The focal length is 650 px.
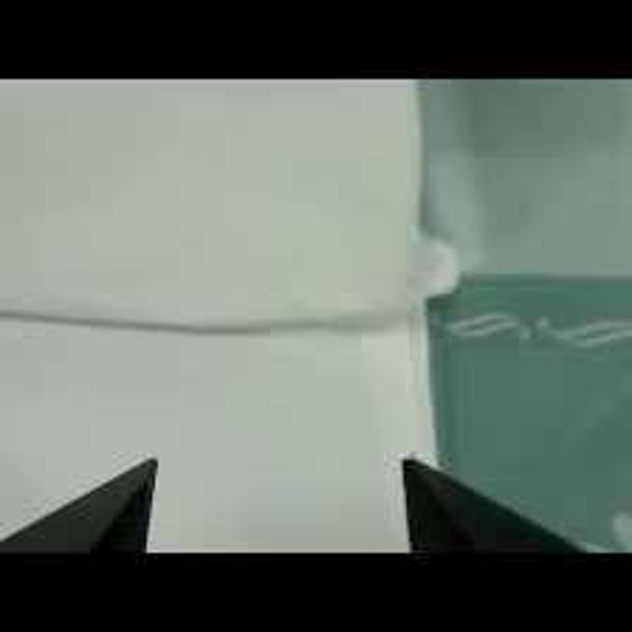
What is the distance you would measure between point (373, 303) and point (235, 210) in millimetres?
67

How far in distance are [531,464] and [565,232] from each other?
89 millimetres

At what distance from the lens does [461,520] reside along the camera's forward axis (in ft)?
0.496

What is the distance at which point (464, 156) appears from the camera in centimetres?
20.9

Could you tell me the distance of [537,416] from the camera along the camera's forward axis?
0.768ft

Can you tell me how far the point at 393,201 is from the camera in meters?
0.227

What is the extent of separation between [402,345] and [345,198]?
6.0cm

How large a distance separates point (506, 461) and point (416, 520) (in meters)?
0.081

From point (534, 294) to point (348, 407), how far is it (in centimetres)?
9.1

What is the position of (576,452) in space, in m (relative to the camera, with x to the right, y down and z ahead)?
(0.109, 0.037, 0.233)

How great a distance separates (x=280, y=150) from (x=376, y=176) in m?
0.038

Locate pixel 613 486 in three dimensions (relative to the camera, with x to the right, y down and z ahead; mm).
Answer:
(121, 48, 231)

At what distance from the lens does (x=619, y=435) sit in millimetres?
223

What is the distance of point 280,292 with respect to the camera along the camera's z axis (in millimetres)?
266

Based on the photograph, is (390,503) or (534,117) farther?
(390,503)

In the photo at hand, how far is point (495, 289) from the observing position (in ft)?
0.729

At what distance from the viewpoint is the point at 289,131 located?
9.24 inches

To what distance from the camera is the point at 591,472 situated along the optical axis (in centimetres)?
23.3

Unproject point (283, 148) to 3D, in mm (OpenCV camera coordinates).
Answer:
(3, -75, 238)
